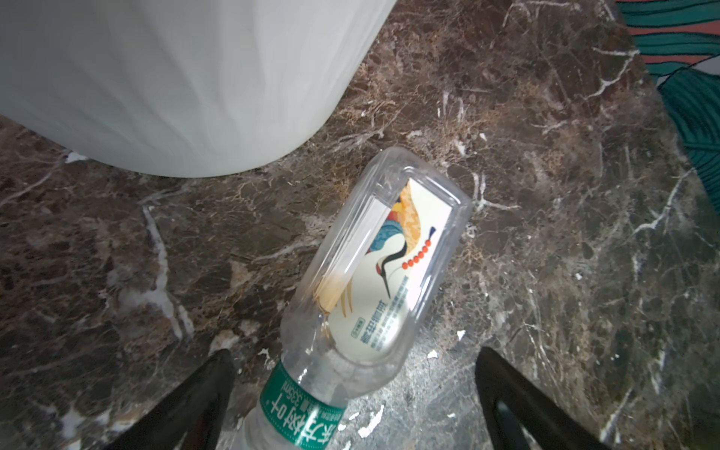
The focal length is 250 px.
the camera and the point at x=187, y=309 less than 30 centimeters apart? Reply YES or NO. YES.
From the viewpoint of this shot, is the point at x=567, y=185 under 10 centimeters away? Reply YES or NO. NO.
Say the depth of the point at x=237, y=88. Answer in centimetres. 7.9
